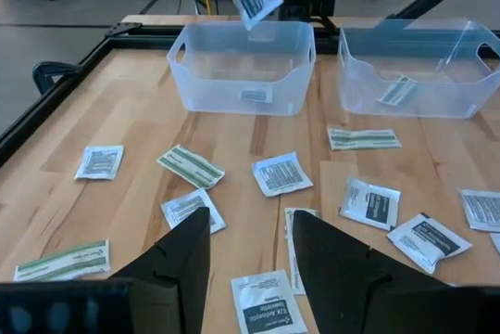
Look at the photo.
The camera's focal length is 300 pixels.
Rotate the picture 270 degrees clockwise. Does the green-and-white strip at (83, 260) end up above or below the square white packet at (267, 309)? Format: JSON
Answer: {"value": "below"}
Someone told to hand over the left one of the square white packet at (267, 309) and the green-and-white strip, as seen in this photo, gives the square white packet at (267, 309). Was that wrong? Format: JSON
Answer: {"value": "yes"}
